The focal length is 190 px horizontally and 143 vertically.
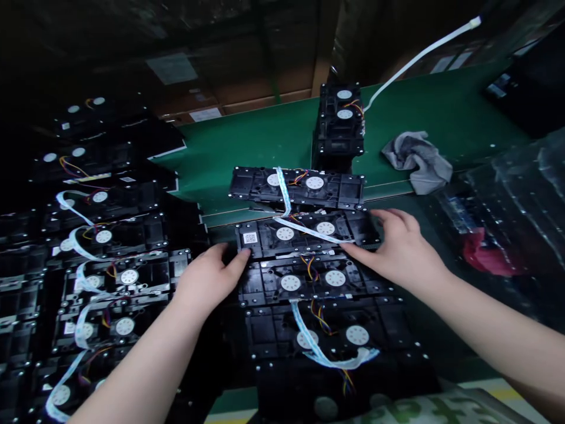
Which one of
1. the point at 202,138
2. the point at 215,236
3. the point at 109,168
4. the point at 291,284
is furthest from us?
the point at 202,138

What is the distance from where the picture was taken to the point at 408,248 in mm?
214

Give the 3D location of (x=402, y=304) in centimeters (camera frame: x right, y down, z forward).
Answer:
(15.8, 16.2, 25.7)

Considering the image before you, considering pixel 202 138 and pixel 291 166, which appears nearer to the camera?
pixel 291 166

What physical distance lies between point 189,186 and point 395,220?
1.528ft

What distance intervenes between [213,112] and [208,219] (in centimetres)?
50.8

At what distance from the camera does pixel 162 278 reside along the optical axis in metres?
0.275

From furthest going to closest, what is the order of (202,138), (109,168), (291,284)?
(202,138) → (109,168) → (291,284)

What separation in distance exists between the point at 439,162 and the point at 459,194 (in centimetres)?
10.2

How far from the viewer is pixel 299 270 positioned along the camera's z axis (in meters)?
0.254

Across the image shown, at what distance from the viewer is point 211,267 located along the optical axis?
0.219 meters

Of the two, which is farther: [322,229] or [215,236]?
[215,236]

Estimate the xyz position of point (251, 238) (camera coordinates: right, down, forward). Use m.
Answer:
(-0.048, 0.054, 0.286)

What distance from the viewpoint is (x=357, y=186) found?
292 mm

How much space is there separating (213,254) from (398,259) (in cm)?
22.2

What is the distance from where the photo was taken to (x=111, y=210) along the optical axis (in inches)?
11.56

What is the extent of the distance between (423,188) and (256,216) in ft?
1.267

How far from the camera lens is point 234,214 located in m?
0.458

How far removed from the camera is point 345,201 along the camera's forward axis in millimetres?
281

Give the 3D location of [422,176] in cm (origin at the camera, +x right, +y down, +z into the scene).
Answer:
(30.8, -10.3, 43.1)

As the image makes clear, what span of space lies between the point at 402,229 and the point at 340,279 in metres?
0.109

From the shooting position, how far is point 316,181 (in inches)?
10.28
